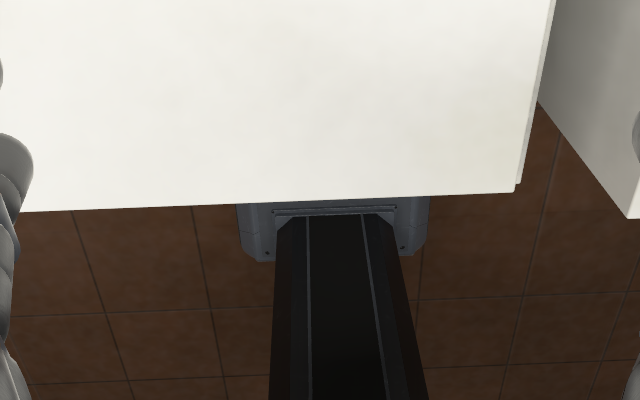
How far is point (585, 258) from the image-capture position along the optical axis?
1.84 meters

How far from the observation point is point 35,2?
0.33 meters

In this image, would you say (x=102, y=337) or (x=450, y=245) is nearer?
(x=450, y=245)

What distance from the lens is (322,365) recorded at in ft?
3.32

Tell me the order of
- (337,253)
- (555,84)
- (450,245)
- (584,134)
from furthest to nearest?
(450,245)
(337,253)
(555,84)
(584,134)

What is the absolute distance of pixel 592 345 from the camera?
2.07 metres

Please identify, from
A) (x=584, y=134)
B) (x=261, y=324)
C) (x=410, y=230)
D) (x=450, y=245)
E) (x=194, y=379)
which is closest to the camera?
(x=584, y=134)

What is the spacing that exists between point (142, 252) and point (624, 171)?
1.56 metres

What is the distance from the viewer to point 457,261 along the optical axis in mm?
1830

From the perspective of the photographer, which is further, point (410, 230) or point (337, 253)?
point (410, 230)

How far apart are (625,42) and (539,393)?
82.05 inches

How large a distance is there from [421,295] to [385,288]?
2.574 feet

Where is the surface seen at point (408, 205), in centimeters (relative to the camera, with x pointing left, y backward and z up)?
(-20.7, -138.2, -1.3)

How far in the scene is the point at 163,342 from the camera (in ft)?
6.57

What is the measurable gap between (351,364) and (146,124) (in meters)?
0.73

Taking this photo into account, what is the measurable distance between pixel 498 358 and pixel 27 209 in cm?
196.4

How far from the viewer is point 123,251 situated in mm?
1771

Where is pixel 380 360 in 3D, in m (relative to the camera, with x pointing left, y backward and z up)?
(-0.104, -1.017, -0.277)

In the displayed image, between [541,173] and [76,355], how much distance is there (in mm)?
1625

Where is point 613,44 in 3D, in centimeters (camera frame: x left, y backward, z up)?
(-21.3, -42.8, 11.3)

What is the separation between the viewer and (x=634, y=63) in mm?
401

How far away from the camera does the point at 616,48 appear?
1.391ft

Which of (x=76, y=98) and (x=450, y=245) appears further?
(x=450, y=245)
